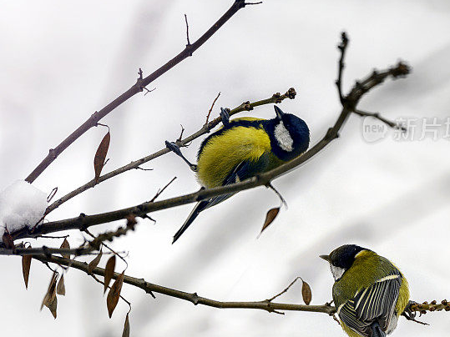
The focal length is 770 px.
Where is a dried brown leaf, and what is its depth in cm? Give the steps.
Location: (101, 155)
Edge pixels: (95, 178), (108, 132)
Span in the image = sqrt((108 - 95)^2 + (178 - 132)^2) = 48 px
True span ≈ 2.8 cm
Depth = focal length * true span / span in the image = 770 * 2.8 / 48 = 44.9 cm
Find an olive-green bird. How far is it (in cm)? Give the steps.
Location: (244, 152)
Edge pixels: (172, 240), (300, 118)
Span in the image = sqrt((300 - 172)^2 + (240 - 118)^2) = 177 px
True span ≈ 14.5 cm
Depth = focal length * true span / span in the image = 770 * 14.5 / 177 = 63.1 cm
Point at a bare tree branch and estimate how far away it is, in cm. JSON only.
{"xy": [227, 305], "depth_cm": 44.0}
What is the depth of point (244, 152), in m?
0.63
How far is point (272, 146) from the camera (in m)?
0.63
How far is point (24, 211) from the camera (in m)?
0.44
